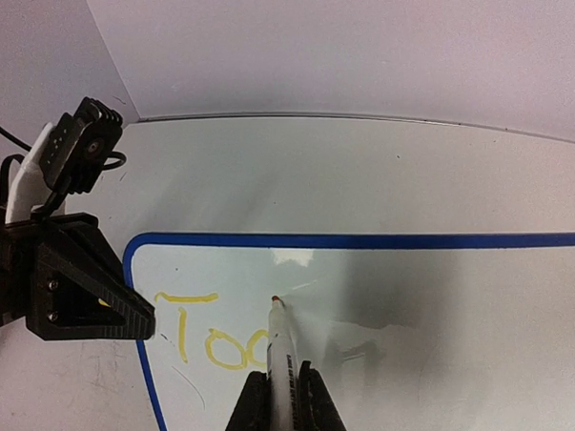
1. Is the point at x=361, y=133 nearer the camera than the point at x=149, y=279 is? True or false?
false
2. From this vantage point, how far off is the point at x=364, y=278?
approx. 13.0 centimetres
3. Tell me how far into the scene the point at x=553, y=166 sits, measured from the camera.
approx. 38.3 centimetres
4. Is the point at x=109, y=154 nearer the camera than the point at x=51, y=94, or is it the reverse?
the point at x=109, y=154
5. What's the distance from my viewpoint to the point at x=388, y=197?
approx. 40.8 centimetres
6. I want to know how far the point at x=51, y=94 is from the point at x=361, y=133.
approx. 64.7 centimetres
